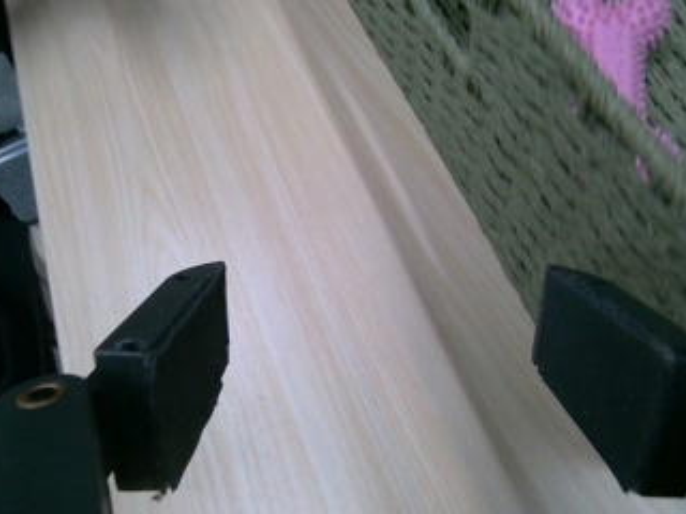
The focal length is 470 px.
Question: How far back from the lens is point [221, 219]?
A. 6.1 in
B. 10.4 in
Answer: B.

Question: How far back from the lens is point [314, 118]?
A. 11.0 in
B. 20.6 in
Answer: A.

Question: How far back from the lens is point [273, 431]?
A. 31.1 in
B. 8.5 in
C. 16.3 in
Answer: B.

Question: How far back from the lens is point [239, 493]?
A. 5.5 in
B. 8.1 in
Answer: B.

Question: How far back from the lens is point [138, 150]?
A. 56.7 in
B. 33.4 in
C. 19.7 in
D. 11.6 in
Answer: D.

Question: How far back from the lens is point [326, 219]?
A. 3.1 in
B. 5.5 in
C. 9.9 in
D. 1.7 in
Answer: C.

